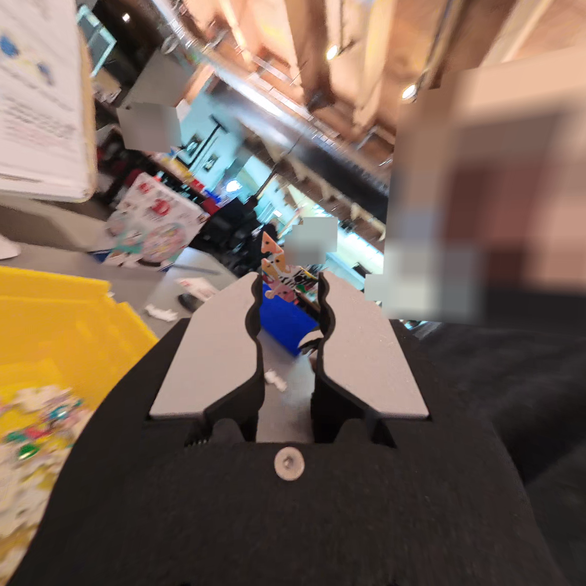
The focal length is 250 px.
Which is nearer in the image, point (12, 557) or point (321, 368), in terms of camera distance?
point (321, 368)

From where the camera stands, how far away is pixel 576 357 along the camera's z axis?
0.985 feet

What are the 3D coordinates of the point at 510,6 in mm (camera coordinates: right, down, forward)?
(1692, -2226, 1911)

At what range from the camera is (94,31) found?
4.366ft

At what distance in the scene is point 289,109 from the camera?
426.6cm

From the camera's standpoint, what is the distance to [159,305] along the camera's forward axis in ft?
1.672

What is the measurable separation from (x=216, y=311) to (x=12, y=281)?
22.6 centimetres

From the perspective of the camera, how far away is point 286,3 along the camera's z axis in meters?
2.905

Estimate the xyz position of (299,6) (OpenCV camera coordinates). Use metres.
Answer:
(0.078, -3.562, 3.060)

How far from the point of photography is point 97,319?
0.264 m

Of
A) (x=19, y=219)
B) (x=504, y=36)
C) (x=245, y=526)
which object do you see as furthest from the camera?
(x=504, y=36)

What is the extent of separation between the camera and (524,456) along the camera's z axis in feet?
0.873

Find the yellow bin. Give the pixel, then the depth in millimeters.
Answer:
[63,317], 252 millimeters

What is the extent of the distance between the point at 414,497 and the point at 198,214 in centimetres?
66.6

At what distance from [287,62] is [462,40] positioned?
317.5cm

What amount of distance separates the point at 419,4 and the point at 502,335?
348.5 cm

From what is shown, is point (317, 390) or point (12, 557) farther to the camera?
point (12, 557)

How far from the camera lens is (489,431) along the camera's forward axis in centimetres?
5.8
